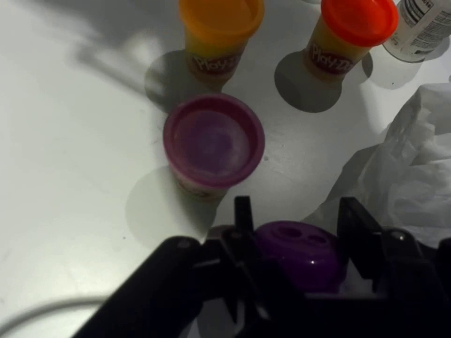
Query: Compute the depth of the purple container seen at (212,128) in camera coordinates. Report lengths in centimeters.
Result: 17.4 centimeters, roughly.
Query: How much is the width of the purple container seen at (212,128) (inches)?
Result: Around 2.0 inches, I'd say.
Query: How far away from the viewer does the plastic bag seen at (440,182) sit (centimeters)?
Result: I'd estimate 23.6 centimeters.
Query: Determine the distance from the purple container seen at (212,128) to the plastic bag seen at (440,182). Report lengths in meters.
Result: It's about 0.167 meters.
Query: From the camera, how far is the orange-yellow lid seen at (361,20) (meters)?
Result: Estimated at 0.221 meters.
